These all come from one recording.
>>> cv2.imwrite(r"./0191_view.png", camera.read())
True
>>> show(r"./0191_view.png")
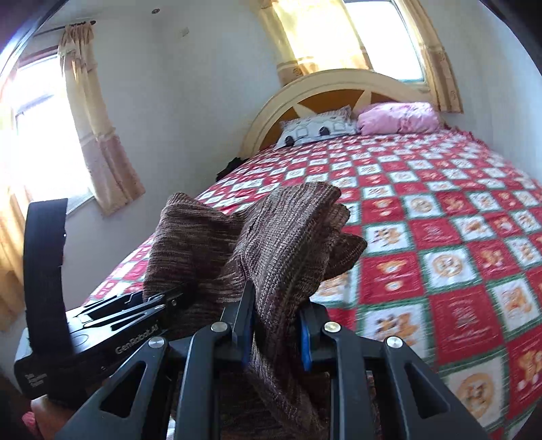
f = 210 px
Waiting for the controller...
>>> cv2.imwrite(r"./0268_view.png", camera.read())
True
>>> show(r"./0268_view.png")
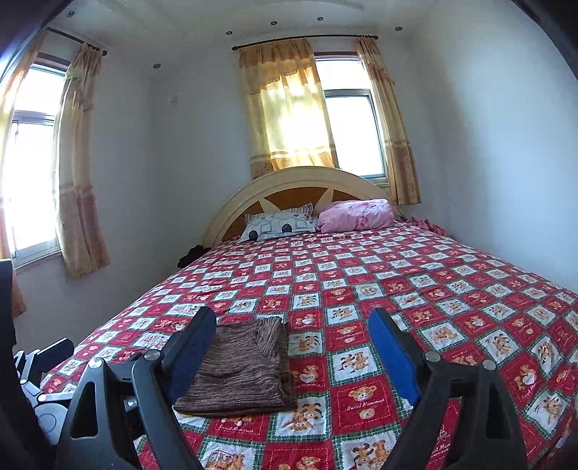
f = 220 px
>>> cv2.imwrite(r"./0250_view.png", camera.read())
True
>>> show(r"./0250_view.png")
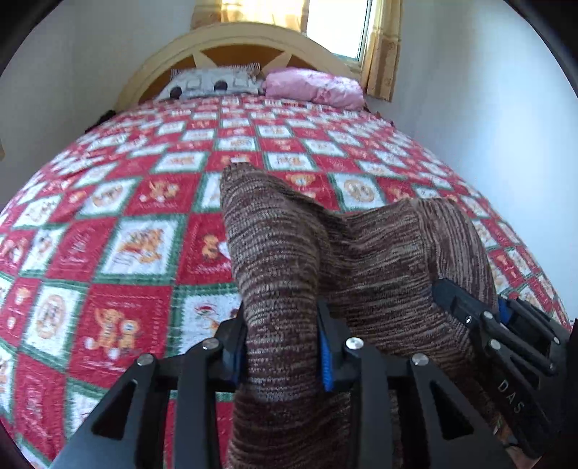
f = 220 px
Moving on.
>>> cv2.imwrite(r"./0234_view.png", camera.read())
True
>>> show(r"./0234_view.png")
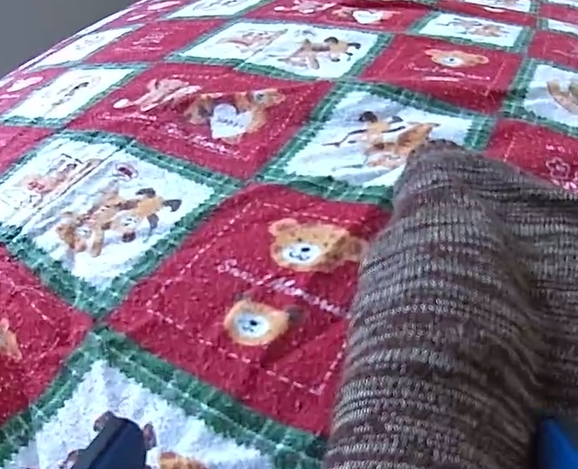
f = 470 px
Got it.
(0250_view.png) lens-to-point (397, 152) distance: 0.55 m
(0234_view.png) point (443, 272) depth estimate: 0.10 m
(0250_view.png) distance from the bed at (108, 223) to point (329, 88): 1.21 m
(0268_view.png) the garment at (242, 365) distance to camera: 0.35 m
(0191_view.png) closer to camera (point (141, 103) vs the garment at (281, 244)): The garment at (281, 244)
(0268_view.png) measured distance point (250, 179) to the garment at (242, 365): 1.86 m
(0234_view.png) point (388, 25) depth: 0.35 m
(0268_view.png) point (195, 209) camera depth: 2.04 m
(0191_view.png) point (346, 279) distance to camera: 0.28 m
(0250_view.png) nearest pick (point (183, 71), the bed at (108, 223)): The bed at (108, 223)
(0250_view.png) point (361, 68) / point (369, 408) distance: 1.81 m
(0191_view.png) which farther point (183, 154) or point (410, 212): Point (183, 154)
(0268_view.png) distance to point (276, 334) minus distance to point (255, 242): -1.24 m
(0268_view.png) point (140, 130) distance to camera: 1.65 m
